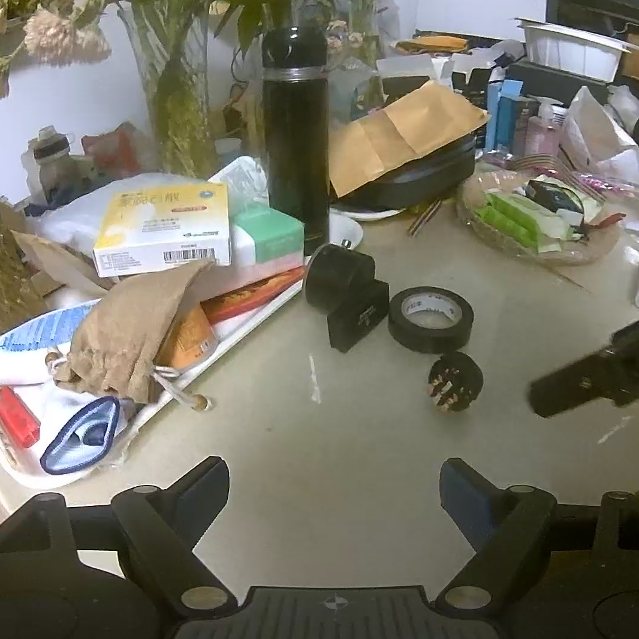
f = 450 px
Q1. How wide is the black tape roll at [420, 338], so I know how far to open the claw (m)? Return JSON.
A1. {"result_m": 0.069}

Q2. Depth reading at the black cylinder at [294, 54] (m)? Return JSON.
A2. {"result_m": 0.325}

